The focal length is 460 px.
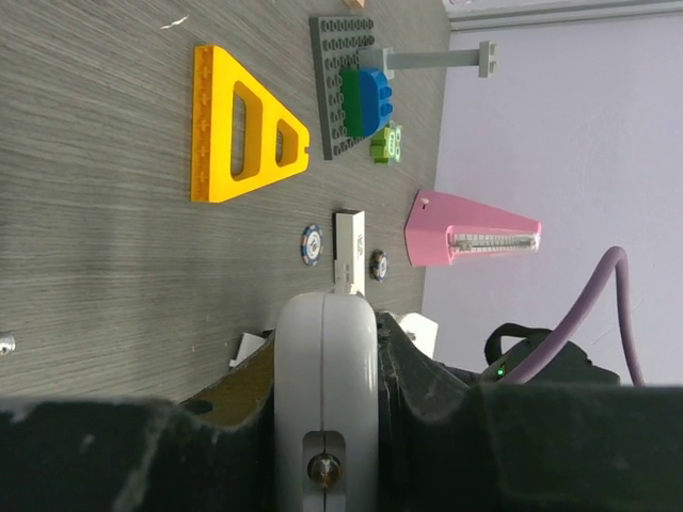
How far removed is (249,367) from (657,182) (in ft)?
2.923

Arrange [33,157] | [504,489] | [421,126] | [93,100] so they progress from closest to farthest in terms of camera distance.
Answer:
[504,489]
[33,157]
[93,100]
[421,126]

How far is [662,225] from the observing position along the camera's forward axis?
2.513 feet

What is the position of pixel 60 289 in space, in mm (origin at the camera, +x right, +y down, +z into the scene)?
(-134, 16, 221)

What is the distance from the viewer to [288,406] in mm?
78

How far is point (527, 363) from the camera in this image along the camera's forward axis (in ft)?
0.799

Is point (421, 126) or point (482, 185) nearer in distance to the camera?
point (421, 126)

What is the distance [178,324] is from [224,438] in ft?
0.884

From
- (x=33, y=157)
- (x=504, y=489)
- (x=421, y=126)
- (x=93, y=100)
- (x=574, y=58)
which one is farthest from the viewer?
(x=574, y=58)

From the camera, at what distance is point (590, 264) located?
807mm

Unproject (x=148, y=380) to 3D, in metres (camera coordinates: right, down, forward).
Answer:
(-0.116, 0.075, 0.278)

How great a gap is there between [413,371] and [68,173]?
0.203m

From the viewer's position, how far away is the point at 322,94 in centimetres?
43.0

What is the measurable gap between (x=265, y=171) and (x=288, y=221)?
0.243 ft

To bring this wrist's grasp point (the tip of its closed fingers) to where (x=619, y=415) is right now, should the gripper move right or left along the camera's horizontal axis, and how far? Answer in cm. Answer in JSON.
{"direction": "right", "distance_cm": 2.1}

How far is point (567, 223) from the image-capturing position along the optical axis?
82.4 centimetres

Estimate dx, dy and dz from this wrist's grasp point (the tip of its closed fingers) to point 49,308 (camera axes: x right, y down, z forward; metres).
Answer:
(-0.137, 0.006, 0.068)

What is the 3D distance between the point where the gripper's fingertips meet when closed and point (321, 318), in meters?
0.068

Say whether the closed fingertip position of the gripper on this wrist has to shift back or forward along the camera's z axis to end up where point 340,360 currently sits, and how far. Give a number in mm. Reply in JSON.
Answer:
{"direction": "back", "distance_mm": 71}

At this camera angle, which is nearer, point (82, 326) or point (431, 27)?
point (82, 326)

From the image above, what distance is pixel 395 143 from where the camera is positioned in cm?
59.1

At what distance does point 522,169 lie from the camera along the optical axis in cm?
85.6

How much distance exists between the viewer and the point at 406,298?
0.781 meters

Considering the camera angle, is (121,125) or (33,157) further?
(121,125)

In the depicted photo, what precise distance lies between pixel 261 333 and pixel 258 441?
0.329 metres

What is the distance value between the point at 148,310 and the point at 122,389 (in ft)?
0.151

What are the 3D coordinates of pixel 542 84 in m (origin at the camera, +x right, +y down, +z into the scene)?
(0.375, -0.319, 0.848)
